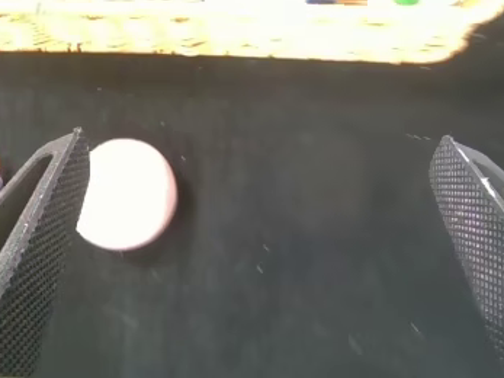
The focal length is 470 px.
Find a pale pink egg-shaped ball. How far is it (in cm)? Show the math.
Pixel: (129, 202)
Endpoints: (120, 250), (140, 141)
Apparent size = √((140 − 120)² + (250 − 141)²) = 111 px
True size ≈ 6.9 cm
Depth = focal length × true size / apparent size = 470 × 6.9 / 111 = 29.2 cm
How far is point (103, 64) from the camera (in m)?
0.343
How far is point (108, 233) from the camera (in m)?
0.291
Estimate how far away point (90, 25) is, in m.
0.299
